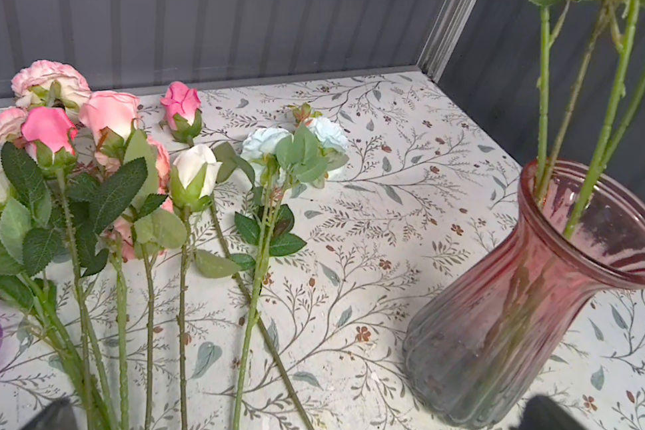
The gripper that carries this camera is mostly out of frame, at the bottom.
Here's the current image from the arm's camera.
How big is the sideways gap from the hand to the pink rose at (108,111), and which way? Roughly is fine. Reply in plain English. Answer: Lining my fingers up with the pink rose at (108,111) takes a sideways move of 18 cm left.
Suppose you drive the end effector forward by 8.7 cm. Would you still come up short of the vase at (482,339)? Yes or no? Answer: yes
Which way should I jog the tool to line it up with the vase at (482,339), left or right? Reply in plain English. Answer: To reach the vase at (482,339), the hand has to go right.
Along the approach vector, what's the offset from the TCP to the pink rose at (108,111)? Roughly is fine. Reply in plain English. Answer: For the fingertips to be even with the pink rose at (108,111), the arm must advance 35 cm.
